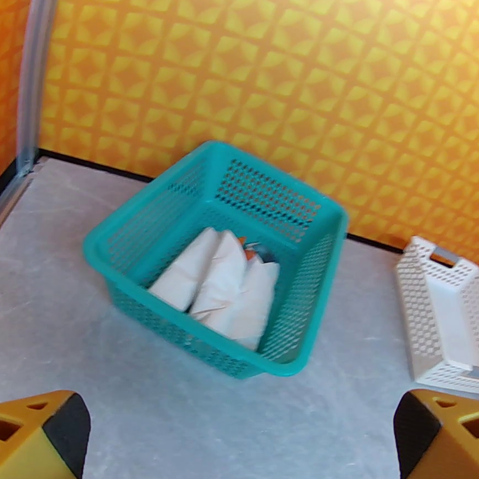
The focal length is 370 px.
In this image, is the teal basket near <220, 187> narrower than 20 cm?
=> Nope.
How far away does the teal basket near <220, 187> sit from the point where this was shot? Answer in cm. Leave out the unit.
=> 64.6
